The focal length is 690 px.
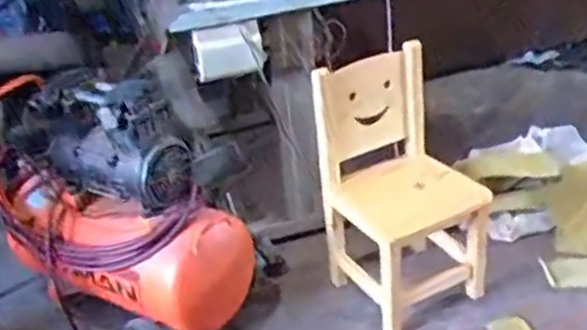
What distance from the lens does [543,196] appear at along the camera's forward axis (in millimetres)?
2129

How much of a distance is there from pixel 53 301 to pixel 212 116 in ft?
2.105

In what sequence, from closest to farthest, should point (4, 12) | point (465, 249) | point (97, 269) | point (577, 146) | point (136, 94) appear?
point (136, 94), point (97, 269), point (465, 249), point (4, 12), point (577, 146)

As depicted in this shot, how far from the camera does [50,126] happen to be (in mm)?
1601

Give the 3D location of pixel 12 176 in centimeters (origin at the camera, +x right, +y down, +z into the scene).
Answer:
(-71.7, 2.8, 176.8)

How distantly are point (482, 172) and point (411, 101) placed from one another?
50.8cm

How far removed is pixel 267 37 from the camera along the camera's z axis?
5.614ft

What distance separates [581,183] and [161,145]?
4.536 feet

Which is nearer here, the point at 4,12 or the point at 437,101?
the point at 4,12

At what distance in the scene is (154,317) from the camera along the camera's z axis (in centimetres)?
163.9

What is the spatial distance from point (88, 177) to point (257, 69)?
1.640 ft

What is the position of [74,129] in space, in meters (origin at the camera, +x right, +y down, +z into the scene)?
(-0.494, -0.079, 1.564)

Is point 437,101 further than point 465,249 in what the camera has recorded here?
Yes

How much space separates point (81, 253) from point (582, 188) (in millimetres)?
1523

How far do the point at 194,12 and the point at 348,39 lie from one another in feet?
1.408

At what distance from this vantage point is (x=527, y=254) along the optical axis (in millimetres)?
1923

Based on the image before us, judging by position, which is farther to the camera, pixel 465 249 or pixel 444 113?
pixel 444 113

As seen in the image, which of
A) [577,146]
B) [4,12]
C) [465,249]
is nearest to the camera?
[465,249]

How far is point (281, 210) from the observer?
2.079 m

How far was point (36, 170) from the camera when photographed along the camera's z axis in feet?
5.830

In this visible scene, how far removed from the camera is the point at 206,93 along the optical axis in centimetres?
178.5

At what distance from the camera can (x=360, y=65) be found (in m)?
1.632

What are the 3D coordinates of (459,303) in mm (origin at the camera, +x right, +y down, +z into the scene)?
(435, 362, 1809)
